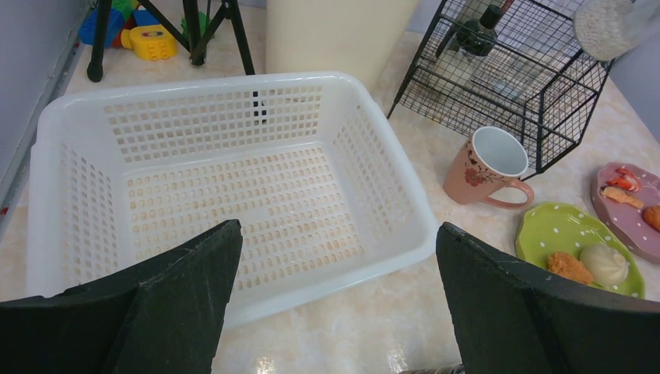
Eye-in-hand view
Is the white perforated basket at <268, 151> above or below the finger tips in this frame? The white perforated basket at <268, 151> appears above the finger tips in the frame.
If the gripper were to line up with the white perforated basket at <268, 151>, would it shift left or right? Left.
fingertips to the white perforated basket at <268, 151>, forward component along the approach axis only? Looks like 260 mm.
